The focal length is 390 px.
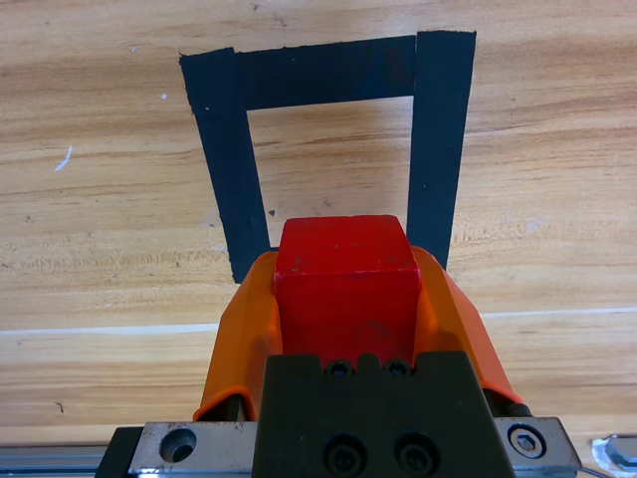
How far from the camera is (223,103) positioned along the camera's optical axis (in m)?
0.146

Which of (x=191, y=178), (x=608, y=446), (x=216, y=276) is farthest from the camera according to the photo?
(x=608, y=446)

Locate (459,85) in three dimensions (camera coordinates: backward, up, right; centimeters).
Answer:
(-14.0, 5.6, 5.1)

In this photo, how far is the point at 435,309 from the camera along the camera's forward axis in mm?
104

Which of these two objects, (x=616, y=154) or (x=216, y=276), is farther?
(x=216, y=276)

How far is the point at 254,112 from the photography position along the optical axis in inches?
5.80

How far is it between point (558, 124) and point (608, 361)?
0.494 ft

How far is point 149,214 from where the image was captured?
17.4 centimetres

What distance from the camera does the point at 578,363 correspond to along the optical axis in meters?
0.219

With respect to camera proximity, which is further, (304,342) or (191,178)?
(191,178)

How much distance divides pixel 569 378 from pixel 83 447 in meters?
0.325

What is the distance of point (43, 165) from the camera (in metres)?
0.162

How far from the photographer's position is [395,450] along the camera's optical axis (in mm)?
63

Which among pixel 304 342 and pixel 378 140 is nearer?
pixel 304 342

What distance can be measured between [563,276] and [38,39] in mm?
238

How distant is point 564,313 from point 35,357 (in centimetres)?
29.7

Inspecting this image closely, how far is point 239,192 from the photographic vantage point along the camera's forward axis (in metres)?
0.166

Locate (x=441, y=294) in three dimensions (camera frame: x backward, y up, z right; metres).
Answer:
(-0.109, -0.015, 0.035)

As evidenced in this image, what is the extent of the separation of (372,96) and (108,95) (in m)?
0.098

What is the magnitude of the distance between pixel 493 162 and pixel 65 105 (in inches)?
6.61

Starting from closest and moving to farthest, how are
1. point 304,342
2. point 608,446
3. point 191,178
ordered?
point 304,342, point 191,178, point 608,446

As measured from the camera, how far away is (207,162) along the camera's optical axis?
0.159 m

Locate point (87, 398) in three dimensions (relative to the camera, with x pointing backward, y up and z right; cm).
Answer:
(-25.0, -10.1, -14.9)
